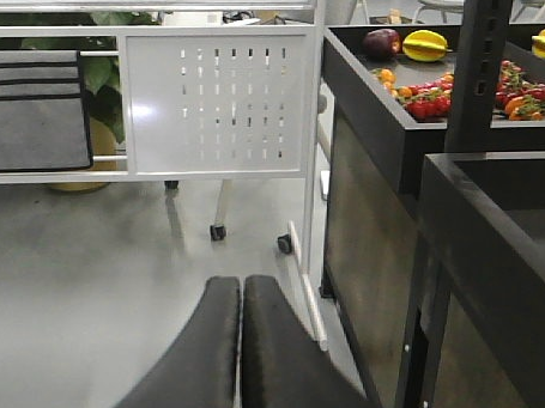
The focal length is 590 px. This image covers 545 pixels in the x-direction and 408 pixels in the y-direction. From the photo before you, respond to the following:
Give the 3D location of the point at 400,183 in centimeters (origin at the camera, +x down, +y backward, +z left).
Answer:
(-3.0, -88.5, -18.8)

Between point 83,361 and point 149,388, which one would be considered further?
point 83,361

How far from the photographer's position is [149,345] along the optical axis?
155.9cm

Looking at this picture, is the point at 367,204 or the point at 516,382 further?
the point at 367,204

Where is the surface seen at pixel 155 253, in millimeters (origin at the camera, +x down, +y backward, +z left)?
(162, -1943, 387)

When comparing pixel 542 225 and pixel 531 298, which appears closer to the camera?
pixel 531 298

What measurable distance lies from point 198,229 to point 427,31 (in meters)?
1.055

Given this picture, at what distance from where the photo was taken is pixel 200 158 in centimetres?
150.5

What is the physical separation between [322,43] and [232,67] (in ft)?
0.719

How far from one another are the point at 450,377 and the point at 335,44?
0.718 metres

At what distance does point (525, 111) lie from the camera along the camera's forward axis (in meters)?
1.021

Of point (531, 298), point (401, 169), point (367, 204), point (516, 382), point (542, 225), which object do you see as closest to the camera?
point (531, 298)

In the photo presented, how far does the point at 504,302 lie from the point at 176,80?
1.008 metres

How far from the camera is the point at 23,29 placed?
128.6 centimetres

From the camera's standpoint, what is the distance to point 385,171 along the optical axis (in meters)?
0.939

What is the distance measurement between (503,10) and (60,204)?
73.50 inches

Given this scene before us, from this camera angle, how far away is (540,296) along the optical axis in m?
0.526

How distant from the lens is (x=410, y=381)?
3.449ft

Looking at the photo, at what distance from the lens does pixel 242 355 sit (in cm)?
9.1

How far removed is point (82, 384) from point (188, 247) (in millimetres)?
669

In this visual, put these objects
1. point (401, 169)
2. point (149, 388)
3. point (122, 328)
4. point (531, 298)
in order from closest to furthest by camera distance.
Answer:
1. point (149, 388)
2. point (531, 298)
3. point (401, 169)
4. point (122, 328)

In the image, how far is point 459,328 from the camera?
2.772ft

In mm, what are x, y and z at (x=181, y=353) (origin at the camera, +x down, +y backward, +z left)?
(23, -91, 14)
